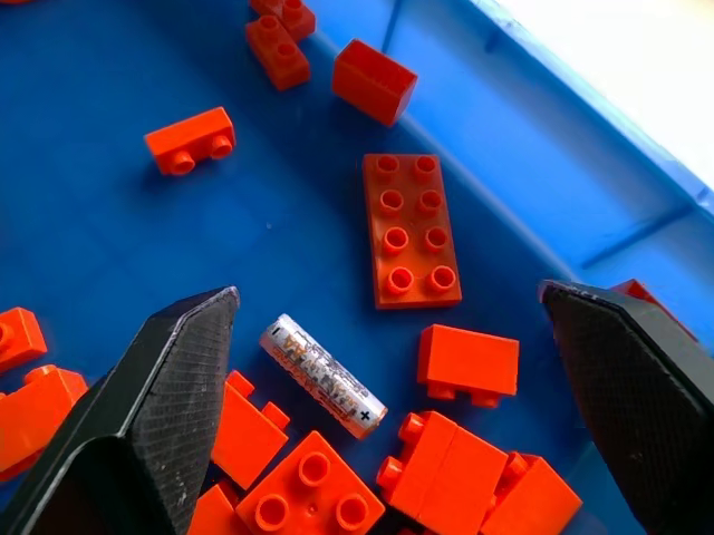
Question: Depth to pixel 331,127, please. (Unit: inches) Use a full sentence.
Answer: The camera sees pixel 331,127 at a depth of 7.0 inches.

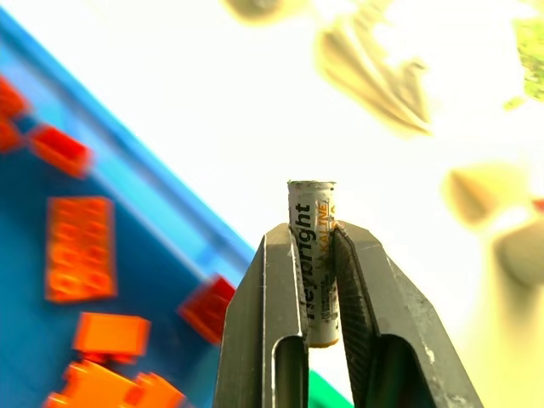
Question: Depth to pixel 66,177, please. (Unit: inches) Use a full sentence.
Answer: The camera sees pixel 66,177 at a depth of 8.1 inches.

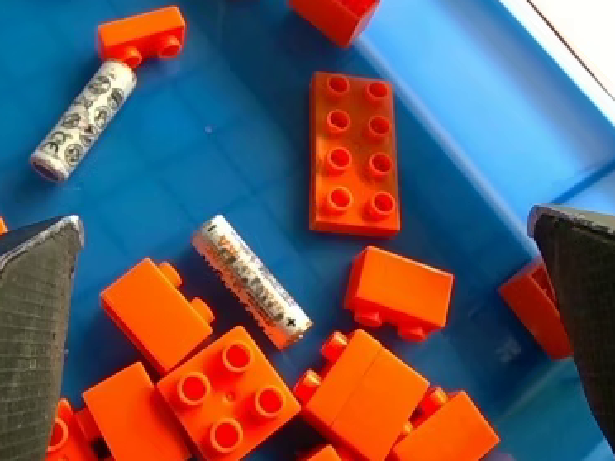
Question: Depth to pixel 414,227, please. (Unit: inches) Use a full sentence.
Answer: The camera sees pixel 414,227 at a depth of 8.8 inches.

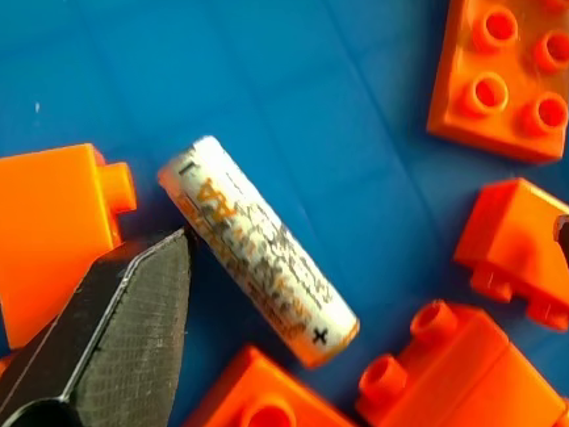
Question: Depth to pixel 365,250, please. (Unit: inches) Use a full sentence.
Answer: The camera sees pixel 365,250 at a depth of 4.5 inches.

